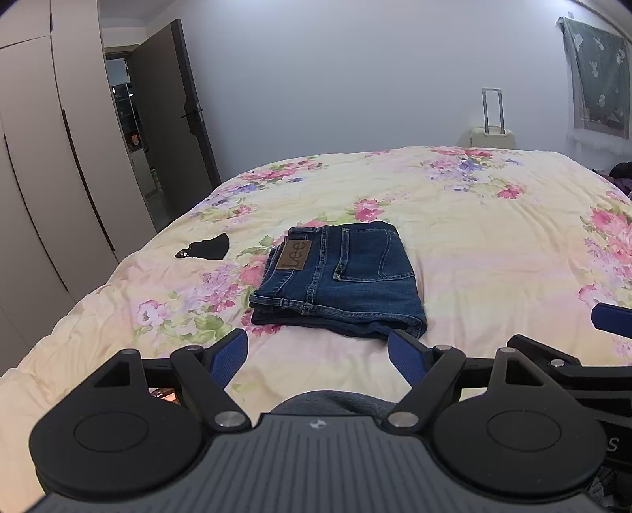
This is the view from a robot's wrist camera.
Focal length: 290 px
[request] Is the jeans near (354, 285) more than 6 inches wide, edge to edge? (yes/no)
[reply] Yes.
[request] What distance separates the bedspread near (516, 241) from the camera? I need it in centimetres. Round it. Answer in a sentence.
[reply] The camera is separated from the bedspread near (516, 241) by 52 centimetres.
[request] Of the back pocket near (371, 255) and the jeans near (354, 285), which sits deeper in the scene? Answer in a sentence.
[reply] From the camera's viewpoint, the farther of the back pocket near (371, 255) and the jeans near (354, 285) is the back pocket.
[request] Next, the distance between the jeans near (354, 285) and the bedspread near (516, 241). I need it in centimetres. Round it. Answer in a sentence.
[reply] The Euclidean distance from the jeans near (354, 285) to the bedspread near (516, 241) measures 38 centimetres.
